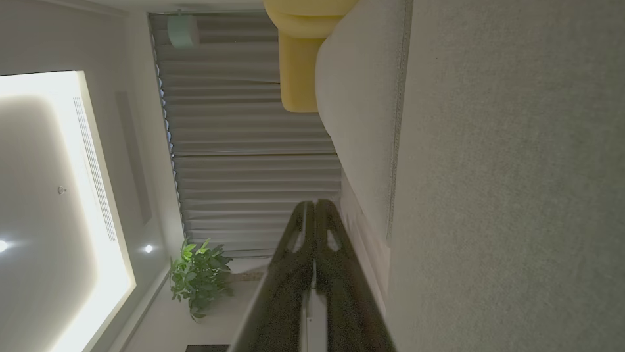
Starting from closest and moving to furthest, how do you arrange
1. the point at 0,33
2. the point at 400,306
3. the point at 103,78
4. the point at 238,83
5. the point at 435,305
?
the point at 435,305 → the point at 400,306 → the point at 0,33 → the point at 103,78 → the point at 238,83

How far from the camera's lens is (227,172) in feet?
12.684

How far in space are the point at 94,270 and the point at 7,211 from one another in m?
1.119

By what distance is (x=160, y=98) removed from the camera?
3.529 metres

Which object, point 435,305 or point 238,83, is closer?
point 435,305

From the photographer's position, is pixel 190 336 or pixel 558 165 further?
pixel 190 336

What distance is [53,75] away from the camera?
240.7 centimetres

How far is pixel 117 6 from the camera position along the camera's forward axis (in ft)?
9.653

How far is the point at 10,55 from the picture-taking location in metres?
2.027

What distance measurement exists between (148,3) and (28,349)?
2911mm

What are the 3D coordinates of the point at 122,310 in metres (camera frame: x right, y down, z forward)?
(-1.899, 1.342, 3.174)

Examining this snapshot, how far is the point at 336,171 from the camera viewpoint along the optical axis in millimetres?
3904

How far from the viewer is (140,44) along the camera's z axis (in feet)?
10.979

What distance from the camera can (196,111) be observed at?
3.627 meters

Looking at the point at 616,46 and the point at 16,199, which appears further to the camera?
the point at 16,199

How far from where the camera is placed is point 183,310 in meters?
3.405

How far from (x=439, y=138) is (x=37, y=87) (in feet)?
10.273

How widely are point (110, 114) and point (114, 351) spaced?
2.213 metres

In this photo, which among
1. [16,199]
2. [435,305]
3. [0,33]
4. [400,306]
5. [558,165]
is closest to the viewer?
[558,165]

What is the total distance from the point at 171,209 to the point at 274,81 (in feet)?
6.539

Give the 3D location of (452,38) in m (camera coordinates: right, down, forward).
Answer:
(0.110, -0.108, 0.256)

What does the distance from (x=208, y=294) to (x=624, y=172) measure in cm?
366.1

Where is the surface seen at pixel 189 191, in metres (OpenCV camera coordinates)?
(-1.490, 0.186, 3.931)
